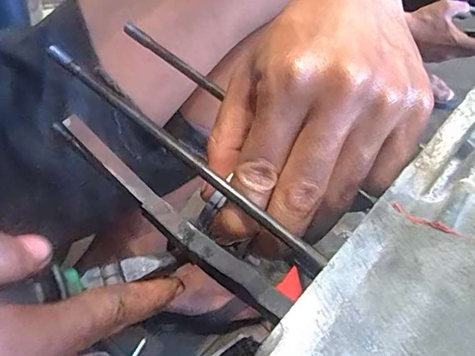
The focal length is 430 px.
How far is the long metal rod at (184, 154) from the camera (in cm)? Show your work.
Opposite edges: (46, 50), (321, 268)
True size ≈ 16.1 cm
Size in pixels = √((321 − 46)² + (268 − 50)²) = 351 px
Distance = focal length × true size / size in pixels = 430 × 16.1 / 351 = 19.7 cm
